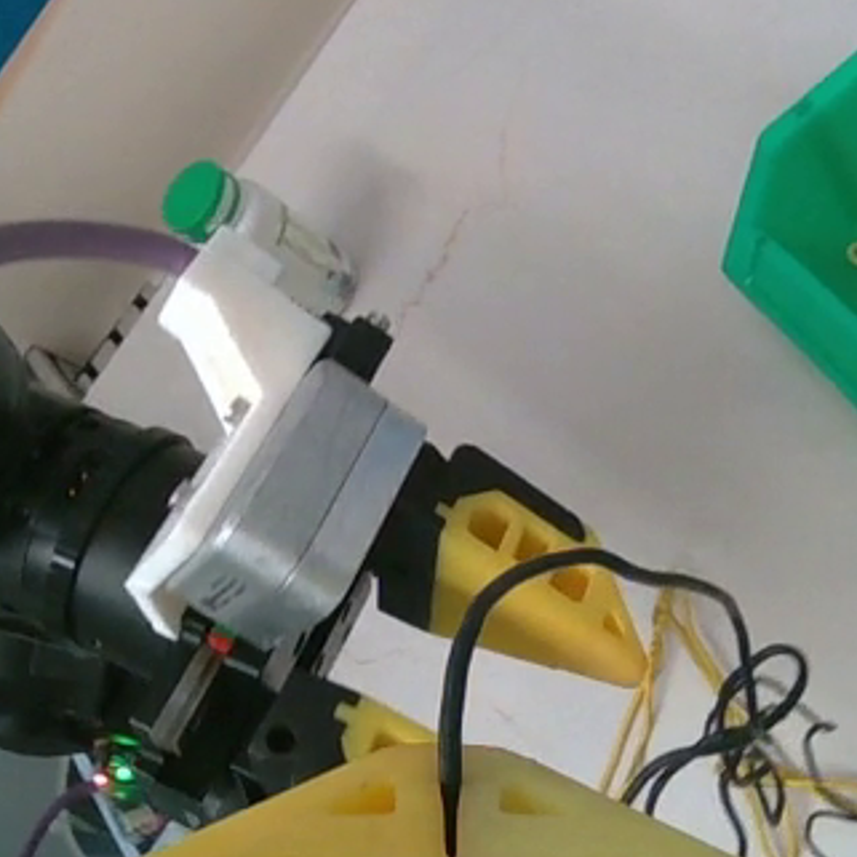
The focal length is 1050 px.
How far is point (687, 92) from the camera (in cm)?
50.2
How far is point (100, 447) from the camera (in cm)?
25.3
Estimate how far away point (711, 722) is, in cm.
39.2
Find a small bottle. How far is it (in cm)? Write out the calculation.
Pixel: (206, 204)
Edges: (171, 182), (353, 287)
Span in pixels = √((353 - 171)² + (287 - 182)²) = 210 px
Real span ≈ 11.1 cm
Depth = focal length × real span / span in pixels = 1050 × 11.1 / 210 = 55.5 cm
